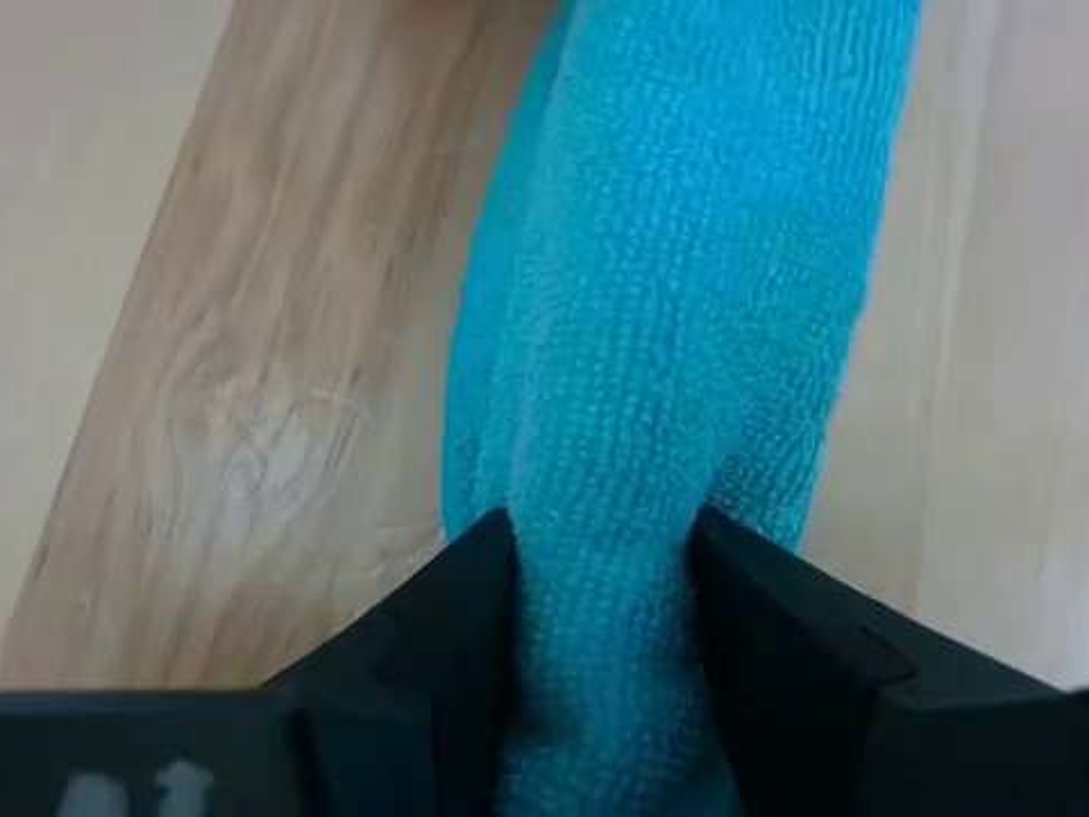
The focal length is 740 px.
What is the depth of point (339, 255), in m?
0.13
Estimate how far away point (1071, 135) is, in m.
0.13
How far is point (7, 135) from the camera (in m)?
0.14
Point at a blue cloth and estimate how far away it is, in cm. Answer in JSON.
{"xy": [665, 287], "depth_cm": 9.7}
